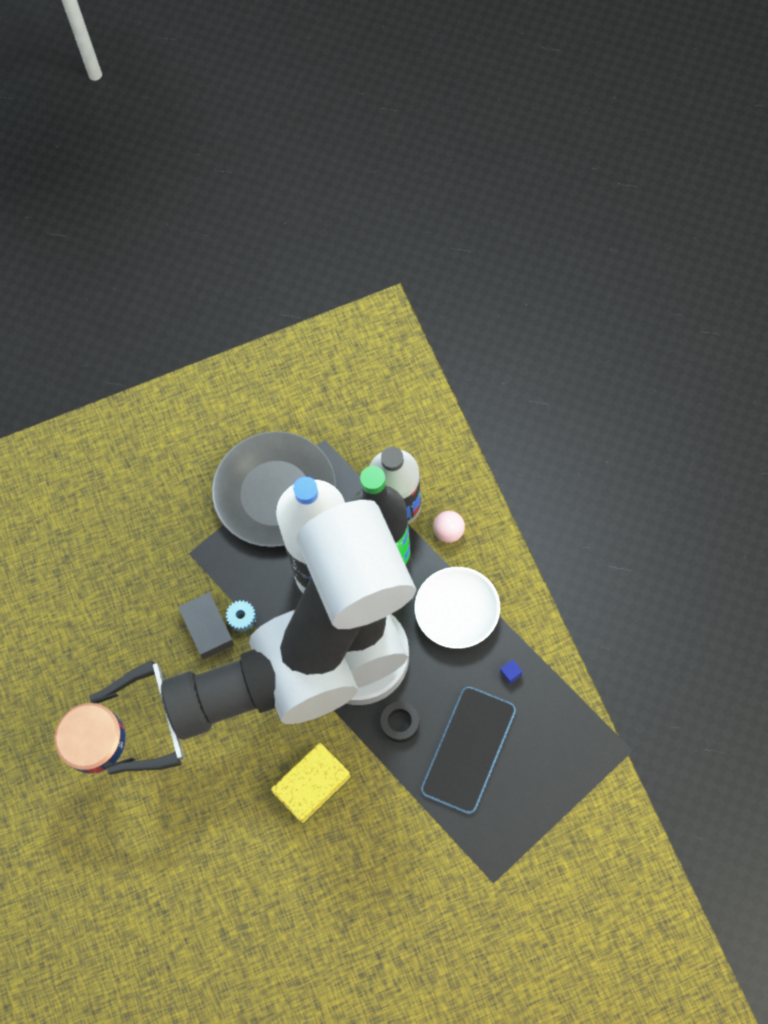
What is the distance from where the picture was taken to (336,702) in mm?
1972

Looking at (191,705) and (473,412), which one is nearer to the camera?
(191,705)

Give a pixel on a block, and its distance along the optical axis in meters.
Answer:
(511, 672), 2.093 meters

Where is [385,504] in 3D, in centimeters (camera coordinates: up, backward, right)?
(0.9, -195.9, 0.2)

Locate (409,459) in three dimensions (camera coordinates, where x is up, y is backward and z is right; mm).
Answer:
(70, -2090, 34)

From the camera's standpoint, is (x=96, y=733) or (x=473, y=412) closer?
(x=96, y=733)

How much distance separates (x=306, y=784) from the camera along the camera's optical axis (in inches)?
80.24

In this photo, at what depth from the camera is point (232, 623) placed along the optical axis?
213.9cm

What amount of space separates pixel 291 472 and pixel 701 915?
2.699 feet

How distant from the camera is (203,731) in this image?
6.425ft

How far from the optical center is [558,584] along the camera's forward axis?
9.262 ft

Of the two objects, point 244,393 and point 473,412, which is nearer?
point 244,393

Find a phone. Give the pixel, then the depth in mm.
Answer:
(468, 750), 2070 mm

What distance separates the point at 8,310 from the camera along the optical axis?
121.37 inches

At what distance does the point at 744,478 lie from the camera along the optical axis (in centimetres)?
288.1

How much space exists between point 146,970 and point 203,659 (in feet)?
1.363

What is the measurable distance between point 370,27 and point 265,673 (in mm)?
1832

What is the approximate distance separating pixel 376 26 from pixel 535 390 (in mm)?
912

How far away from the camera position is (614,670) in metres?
2.760
